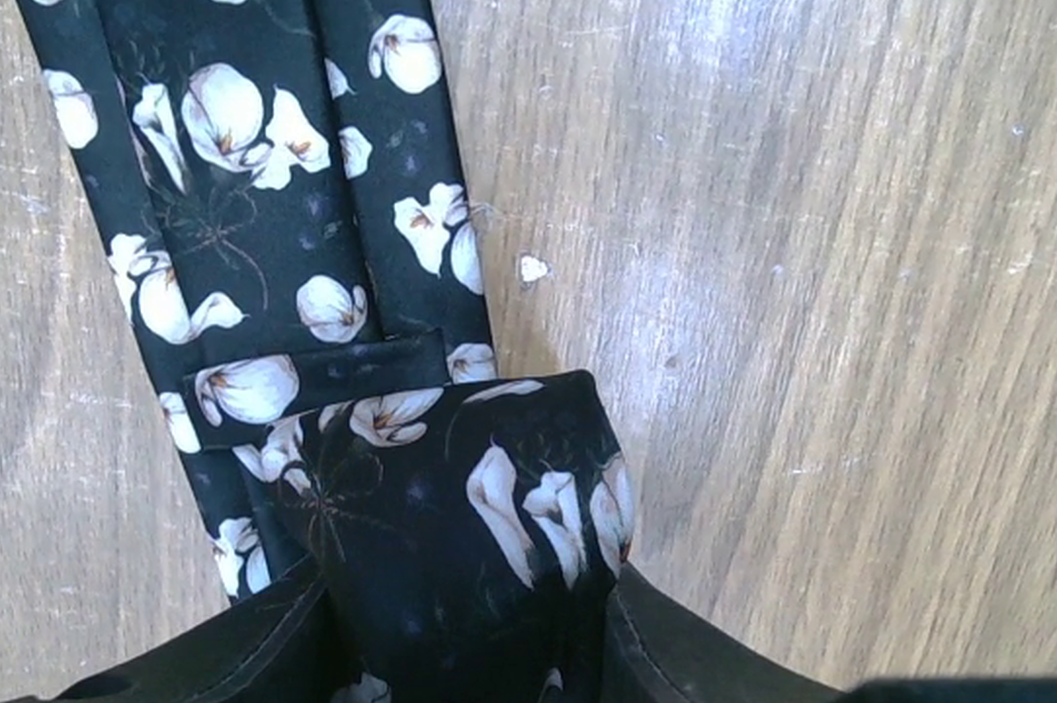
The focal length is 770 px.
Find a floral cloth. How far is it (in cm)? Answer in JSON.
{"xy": [254, 116], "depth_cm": 12.6}
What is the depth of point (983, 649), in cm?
17.6
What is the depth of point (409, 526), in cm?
10.1
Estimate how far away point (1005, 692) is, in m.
0.03
